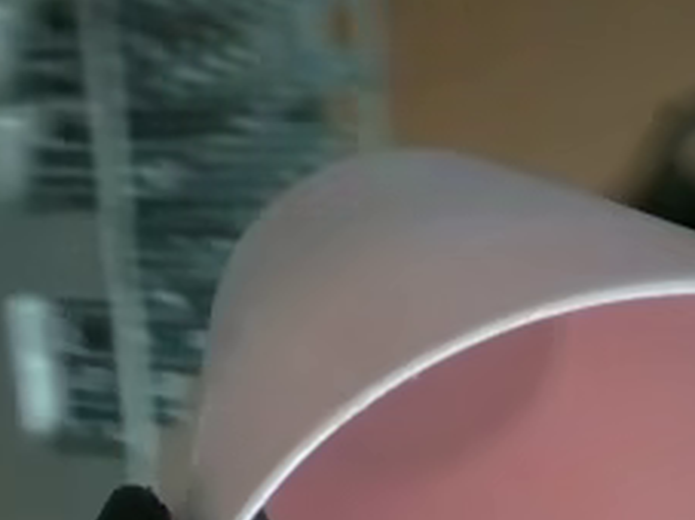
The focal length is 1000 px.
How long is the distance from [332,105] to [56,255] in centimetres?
45.7

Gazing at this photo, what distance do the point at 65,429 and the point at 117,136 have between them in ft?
0.392

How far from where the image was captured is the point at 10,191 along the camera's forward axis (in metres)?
0.346

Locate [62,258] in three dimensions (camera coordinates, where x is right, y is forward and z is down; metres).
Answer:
(-0.103, 0.349, 0.000)

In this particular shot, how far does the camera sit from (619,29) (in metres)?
0.876

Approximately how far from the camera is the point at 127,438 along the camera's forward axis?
14.65 inches

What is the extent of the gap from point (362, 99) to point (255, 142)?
0.456 ft

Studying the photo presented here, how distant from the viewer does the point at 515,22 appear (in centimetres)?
89.1

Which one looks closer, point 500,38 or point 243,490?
point 243,490

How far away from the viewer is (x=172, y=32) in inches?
23.60

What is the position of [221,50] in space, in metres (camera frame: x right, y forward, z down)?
(-0.087, 0.670, -0.143)

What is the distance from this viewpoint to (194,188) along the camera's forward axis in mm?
625

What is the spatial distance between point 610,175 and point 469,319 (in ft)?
2.855

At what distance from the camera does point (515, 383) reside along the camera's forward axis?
14.6 cm

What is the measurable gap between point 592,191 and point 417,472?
0.808 m

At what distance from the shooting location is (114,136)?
1.098 feet

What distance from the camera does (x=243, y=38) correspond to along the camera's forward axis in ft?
2.294

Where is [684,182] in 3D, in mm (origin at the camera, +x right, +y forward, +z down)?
(103, 335, -25)

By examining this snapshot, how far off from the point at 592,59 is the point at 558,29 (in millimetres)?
39
